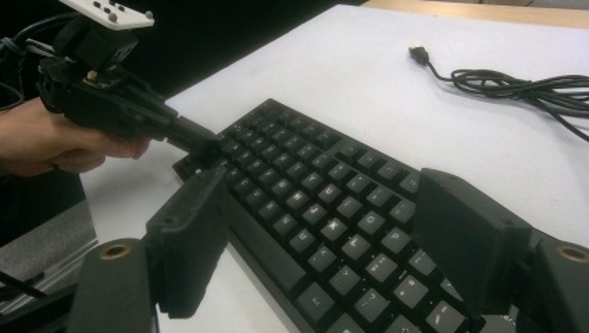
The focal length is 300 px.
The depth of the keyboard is 21.5 centimeters.
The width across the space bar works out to 1.6 centimeters.
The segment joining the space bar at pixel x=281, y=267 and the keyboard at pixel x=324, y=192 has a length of 6.0 centimeters.
